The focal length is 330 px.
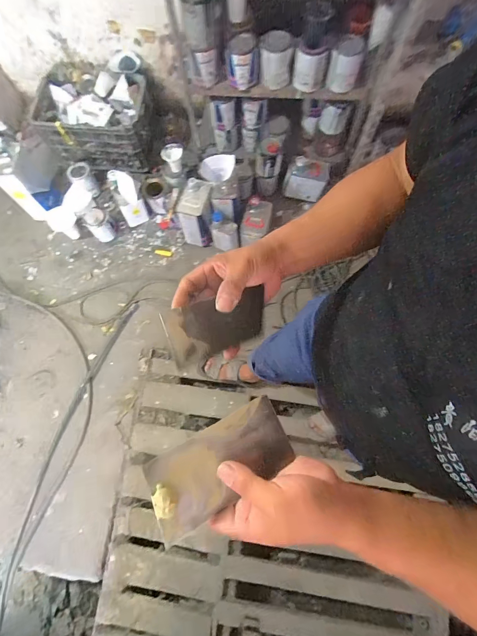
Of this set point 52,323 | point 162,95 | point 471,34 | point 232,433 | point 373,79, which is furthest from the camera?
point 162,95

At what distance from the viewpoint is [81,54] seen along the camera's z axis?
1.530m

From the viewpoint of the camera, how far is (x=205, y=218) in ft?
4.445

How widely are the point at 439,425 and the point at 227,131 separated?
154.4 cm

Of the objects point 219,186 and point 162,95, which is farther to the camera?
point 162,95

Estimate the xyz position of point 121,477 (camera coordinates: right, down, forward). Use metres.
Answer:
(-0.449, 0.612, 1.259)

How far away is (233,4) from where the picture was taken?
1.107m

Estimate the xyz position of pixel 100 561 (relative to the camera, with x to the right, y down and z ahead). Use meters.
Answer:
(-0.492, 0.865, 1.168)

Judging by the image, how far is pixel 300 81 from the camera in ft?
4.035

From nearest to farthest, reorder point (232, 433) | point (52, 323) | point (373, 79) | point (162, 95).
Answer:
point (232, 433) < point (373, 79) < point (52, 323) < point (162, 95)

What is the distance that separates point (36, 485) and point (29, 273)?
0.922m

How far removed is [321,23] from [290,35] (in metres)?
0.134

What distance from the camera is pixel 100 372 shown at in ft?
4.516

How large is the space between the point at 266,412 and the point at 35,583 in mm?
1698

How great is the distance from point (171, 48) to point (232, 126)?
0.429 m

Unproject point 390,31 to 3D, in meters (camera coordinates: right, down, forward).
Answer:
(0.500, -0.945, 1.084)

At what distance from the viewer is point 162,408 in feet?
4.395

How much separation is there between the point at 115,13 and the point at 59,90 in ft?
1.403

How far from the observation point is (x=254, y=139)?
5.053 feet

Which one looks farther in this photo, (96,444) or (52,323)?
(52,323)

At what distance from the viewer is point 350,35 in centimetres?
115.4

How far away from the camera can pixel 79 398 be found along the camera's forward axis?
133.8cm

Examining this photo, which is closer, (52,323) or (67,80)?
(52,323)
